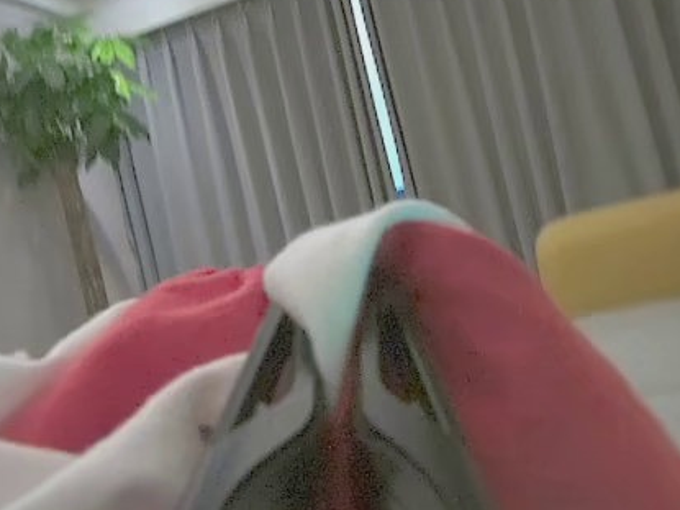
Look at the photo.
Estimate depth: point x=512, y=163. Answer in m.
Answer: About 3.49m from the camera.
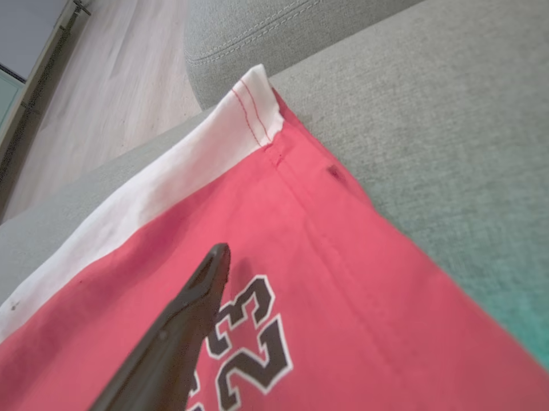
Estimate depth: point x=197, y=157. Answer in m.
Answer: About 0.13m from the camera.
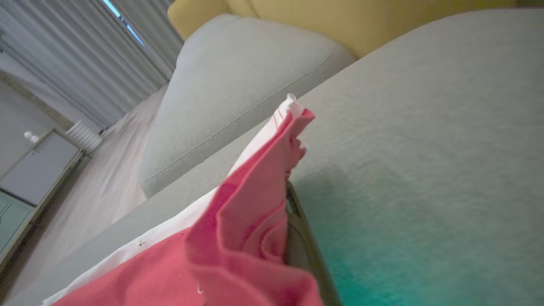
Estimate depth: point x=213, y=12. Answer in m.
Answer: About 2.04m from the camera.
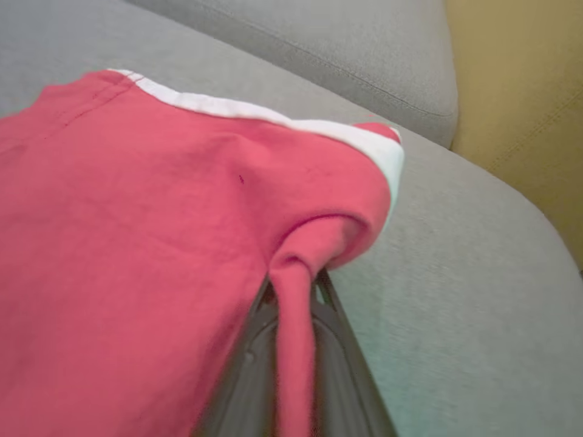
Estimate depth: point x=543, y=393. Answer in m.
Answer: About 0.18m from the camera.
